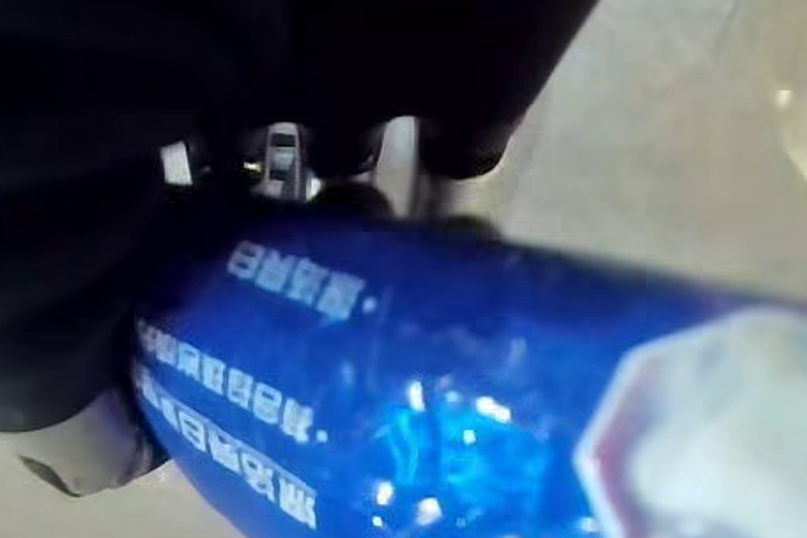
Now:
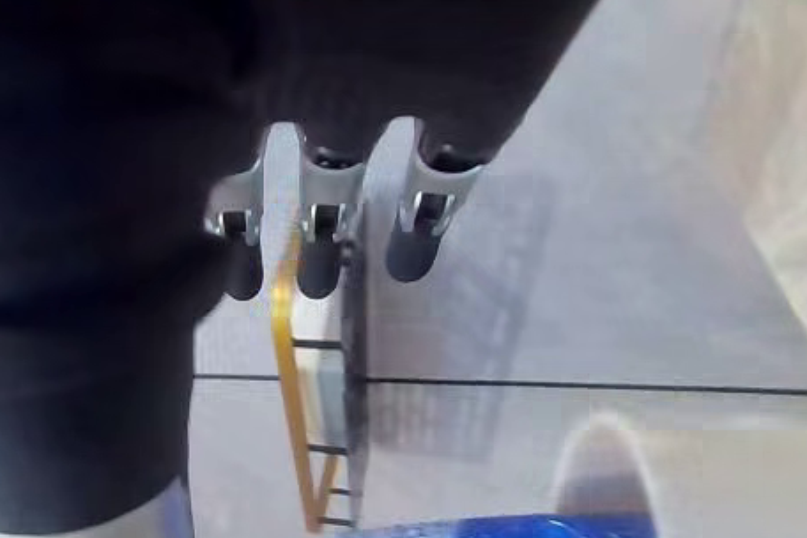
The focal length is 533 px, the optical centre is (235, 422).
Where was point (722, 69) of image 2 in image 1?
out of view
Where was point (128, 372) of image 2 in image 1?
on the gripper
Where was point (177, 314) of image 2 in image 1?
on the gripper
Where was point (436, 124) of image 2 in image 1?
on the gripper
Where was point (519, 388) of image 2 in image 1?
hidden
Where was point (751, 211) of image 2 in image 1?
[777, 92]
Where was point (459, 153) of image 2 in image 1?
on the gripper
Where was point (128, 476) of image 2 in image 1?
on the gripper
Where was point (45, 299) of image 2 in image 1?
on the gripper
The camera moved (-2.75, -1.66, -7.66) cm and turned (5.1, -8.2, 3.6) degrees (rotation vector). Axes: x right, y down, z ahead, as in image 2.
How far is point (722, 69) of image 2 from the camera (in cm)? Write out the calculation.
In image 1: out of view, so can't triangulate
Depth ≈ 25.4 cm
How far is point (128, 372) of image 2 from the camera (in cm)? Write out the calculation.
In image 1: it moves with the camera, so can't triangulate
Depth ≈ 6.2 cm
